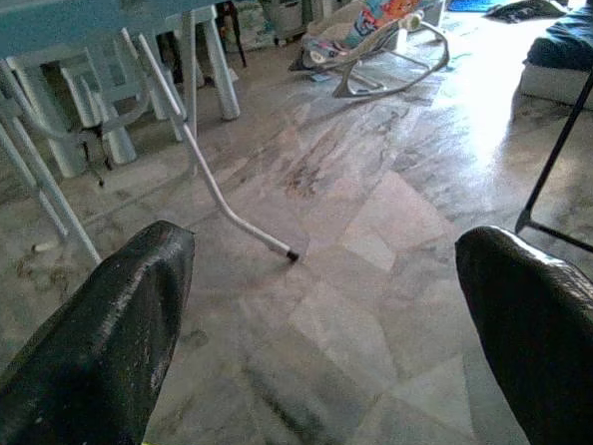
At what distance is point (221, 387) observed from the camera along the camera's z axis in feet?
2.692

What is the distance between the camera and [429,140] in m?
1.391

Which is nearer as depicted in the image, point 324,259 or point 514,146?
point 324,259

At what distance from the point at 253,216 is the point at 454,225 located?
21.96 inches

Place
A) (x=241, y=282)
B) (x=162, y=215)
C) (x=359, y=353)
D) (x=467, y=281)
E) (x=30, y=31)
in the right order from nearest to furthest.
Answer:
(x=467, y=281) < (x=30, y=31) < (x=359, y=353) < (x=241, y=282) < (x=162, y=215)

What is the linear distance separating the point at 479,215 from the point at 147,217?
0.956 metres

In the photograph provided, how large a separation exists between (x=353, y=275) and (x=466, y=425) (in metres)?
0.386

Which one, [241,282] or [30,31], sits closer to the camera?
[30,31]

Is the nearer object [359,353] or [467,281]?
[467,281]

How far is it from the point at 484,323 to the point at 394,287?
894mm

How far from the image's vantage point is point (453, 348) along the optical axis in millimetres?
832

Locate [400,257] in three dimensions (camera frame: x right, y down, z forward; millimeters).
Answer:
(262, 89, 1017)

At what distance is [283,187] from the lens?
1268 millimetres

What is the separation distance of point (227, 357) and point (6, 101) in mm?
665

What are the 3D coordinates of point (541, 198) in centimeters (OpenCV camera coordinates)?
(68.8, -6.9, 113.1)

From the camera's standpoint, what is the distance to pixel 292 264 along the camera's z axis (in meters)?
1.031

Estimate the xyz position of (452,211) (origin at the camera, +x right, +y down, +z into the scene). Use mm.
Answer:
(435, -32, 1125)

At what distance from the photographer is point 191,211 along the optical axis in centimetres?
121.9

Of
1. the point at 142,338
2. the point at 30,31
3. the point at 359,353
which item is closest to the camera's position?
the point at 142,338

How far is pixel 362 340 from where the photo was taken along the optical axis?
0.863m

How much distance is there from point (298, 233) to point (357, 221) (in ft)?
0.552

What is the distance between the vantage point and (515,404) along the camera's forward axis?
79 mm

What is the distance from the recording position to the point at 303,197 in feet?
4.010
